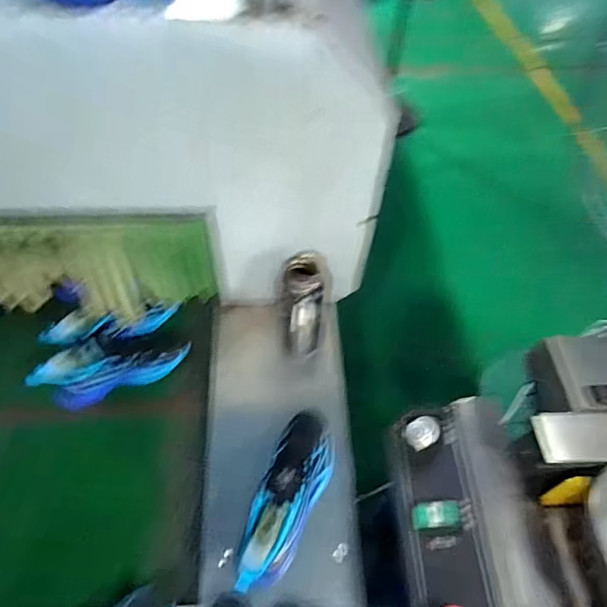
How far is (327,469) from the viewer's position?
0.732m

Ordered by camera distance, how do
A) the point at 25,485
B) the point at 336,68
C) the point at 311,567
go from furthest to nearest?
the point at 25,485 > the point at 311,567 > the point at 336,68

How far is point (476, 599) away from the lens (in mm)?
528

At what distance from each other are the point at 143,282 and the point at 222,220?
0.216 metres

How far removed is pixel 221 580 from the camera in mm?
671

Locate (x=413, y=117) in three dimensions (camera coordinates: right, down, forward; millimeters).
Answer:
(557, -945, 2309)

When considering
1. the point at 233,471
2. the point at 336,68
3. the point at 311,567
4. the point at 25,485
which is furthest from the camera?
the point at 25,485

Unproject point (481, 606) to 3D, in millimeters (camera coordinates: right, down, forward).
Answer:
(205, 348, 523)

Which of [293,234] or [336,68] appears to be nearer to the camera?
[336,68]

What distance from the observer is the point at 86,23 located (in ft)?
1.661

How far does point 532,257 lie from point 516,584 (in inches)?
74.03

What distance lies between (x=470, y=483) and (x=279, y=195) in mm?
508

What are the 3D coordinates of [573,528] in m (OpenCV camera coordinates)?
(0.332, 0.277, 0.558)

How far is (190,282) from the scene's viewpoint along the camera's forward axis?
90.4 centimetres

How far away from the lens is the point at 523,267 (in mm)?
2178

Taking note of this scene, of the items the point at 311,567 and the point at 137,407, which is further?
the point at 137,407

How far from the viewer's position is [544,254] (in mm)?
2100

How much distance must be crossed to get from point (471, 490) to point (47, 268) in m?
0.785

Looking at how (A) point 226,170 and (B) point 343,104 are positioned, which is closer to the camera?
(B) point 343,104

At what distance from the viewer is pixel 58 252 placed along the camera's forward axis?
0.800m

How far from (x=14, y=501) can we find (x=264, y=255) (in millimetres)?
645

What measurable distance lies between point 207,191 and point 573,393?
59.6cm

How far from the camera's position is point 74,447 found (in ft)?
2.946
